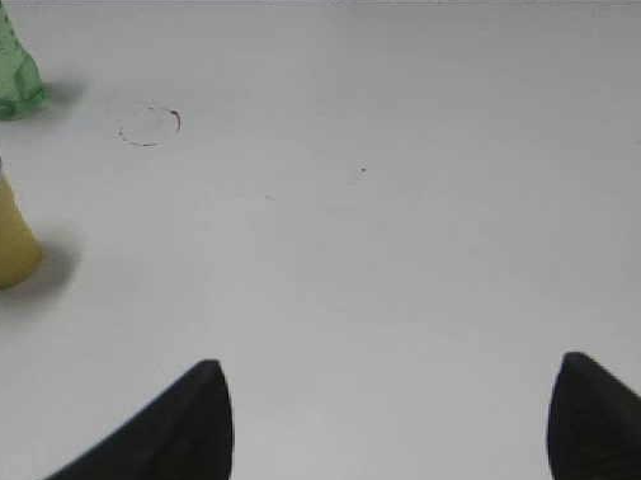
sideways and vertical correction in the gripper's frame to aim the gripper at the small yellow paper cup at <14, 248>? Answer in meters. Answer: 0.244 m to the left; 0.079 m down
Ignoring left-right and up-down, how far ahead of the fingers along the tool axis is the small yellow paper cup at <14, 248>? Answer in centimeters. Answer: 29.1 cm
